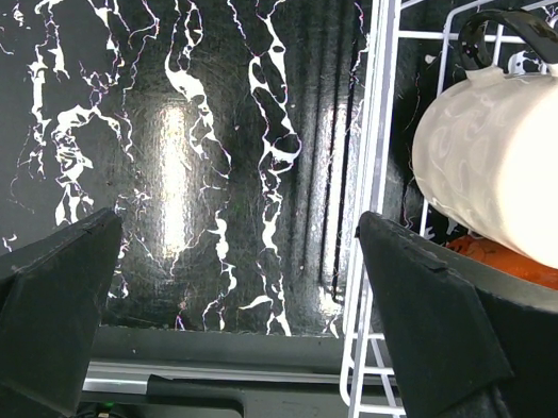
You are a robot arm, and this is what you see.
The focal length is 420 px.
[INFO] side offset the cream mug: right: 10.5 centimeters
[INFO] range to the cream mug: 16.8 centimeters
